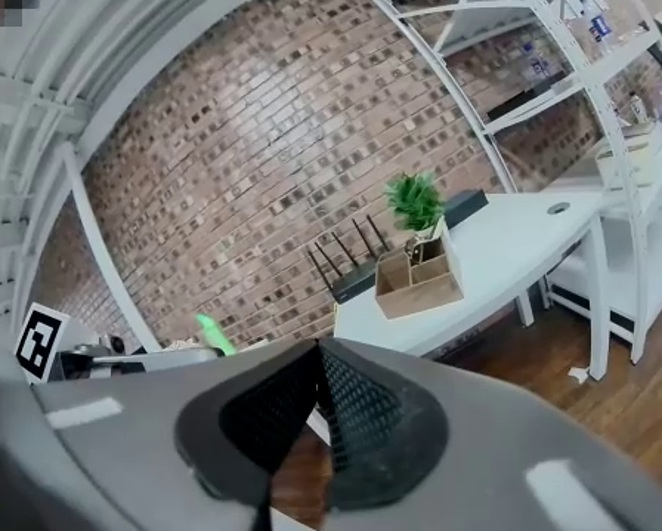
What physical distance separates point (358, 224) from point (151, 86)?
1478mm

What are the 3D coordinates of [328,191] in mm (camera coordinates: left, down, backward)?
(9, -326, -951)

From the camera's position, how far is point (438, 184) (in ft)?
2.951

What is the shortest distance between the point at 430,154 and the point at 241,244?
987 millimetres

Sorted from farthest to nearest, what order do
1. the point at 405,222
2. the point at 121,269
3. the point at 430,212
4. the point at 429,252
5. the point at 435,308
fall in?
the point at 121,269
the point at 405,222
the point at 430,212
the point at 429,252
the point at 435,308

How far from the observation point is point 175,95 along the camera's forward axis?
85.3 cm

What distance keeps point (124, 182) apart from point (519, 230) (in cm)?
191.8

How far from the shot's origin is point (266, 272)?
1.083m

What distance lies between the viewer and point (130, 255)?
3.793ft

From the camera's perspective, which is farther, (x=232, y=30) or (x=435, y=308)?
(x=232, y=30)

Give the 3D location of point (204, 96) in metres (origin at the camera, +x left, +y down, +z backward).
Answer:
(0.657, -0.849, -0.852)

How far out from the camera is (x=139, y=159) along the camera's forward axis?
38.27 inches

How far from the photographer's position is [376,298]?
54.2 cm

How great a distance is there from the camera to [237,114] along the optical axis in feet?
2.868

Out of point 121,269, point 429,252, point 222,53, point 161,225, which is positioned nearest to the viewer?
point 429,252

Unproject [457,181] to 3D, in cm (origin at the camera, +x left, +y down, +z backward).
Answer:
(-57.5, -36.3, -88.7)

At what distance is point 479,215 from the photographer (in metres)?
0.729

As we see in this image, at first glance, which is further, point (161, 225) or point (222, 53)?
point (161, 225)

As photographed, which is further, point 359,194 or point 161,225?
point 161,225

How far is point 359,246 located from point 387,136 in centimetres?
50.7

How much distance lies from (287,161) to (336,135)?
0.825 feet

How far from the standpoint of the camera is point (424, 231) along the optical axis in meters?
0.674

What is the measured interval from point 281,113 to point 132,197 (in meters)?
1.061
